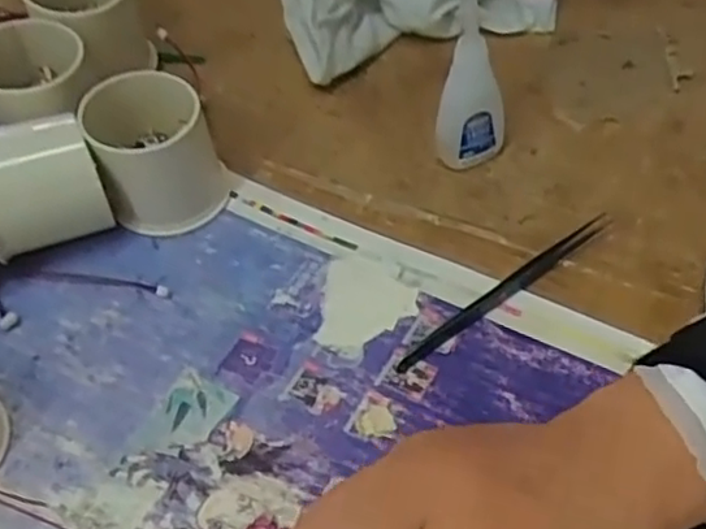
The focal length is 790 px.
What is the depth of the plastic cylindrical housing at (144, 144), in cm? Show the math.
Edge pixels: (124, 73), (184, 233)
Actual size across the line of sight ~ 7.8 cm
Size in the image = sqrt((184 - 124)**2 + (233 - 73)**2) = 171 px
Depth = focal length * actual size / size in the image = 790 * 7.8 / 171 = 36.0 cm
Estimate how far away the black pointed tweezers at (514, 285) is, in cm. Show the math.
Edge pixels: (394, 369), (605, 219)
Actual size across the line of sight ~ 11.6 cm
Size in the image = sqrt((605 - 394)**2 + (369 - 219)**2) = 259 px
Depth = focal length * actual size / size in the image = 790 * 11.6 / 259 = 35.4 cm
